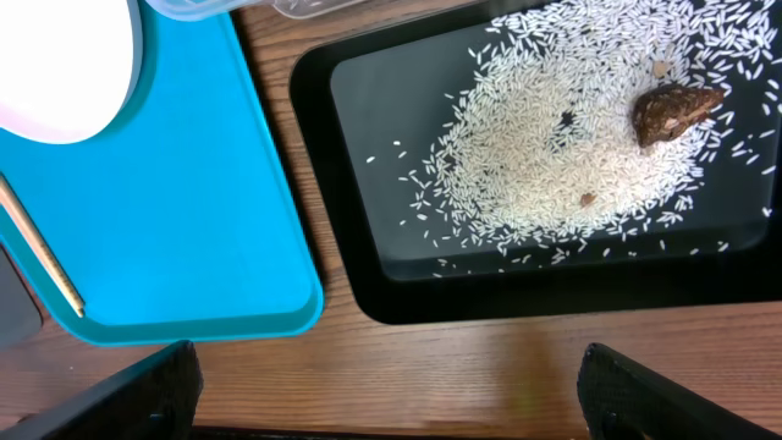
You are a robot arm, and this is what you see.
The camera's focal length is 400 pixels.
Question: Need the left-right offset of the black tray seen at x=392, y=263 wrt the fingertips.
Answer: 0.1 inches to the right to line up with the black tray seen at x=392, y=263.

Question: Along the direction of approach, how far does the black tray seen at x=392, y=263 lie ahead of the tips?
Answer: The black tray seen at x=392, y=263 is 7.5 inches ahead.

